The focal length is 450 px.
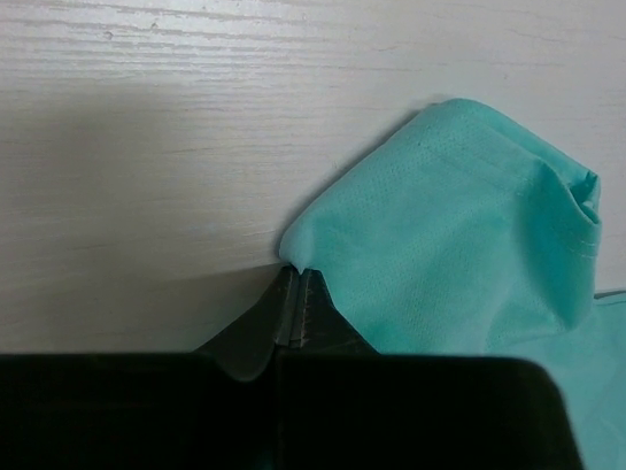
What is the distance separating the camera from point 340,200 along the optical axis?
146 millimetres

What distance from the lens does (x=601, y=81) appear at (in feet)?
0.580

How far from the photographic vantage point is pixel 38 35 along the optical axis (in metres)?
0.105

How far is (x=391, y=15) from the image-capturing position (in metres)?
0.136

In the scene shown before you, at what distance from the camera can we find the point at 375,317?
0.164m

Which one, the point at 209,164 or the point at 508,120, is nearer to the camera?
the point at 209,164

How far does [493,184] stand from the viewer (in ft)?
0.548

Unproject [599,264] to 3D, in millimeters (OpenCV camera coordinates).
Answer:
(135, 14, 209)

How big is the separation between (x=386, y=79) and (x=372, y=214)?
0.143ft

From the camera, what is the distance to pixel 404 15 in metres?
0.138

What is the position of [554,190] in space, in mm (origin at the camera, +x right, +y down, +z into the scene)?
(93, -17, 172)

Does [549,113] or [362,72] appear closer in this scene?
[362,72]

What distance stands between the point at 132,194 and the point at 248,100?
0.136 ft

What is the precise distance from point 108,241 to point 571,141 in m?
0.175

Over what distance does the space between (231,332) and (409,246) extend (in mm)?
88

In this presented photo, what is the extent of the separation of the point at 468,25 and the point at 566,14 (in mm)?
45

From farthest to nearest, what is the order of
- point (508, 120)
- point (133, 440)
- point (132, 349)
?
1. point (508, 120)
2. point (132, 349)
3. point (133, 440)

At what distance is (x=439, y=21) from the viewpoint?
14.3cm

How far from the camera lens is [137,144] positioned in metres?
0.120

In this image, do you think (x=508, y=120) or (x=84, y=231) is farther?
(x=508, y=120)

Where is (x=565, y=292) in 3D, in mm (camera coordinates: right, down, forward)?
(105, 24, 186)

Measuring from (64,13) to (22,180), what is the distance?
0.042 m

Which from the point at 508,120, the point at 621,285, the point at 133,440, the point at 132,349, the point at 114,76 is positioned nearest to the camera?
the point at 133,440
